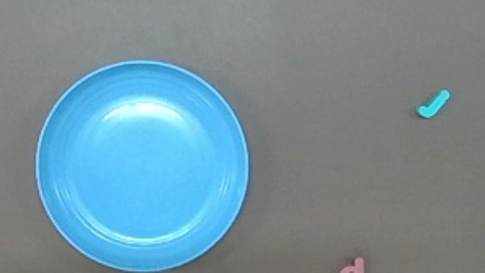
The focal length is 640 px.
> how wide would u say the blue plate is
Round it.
Around 8 inches
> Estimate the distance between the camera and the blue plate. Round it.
Around 24 inches
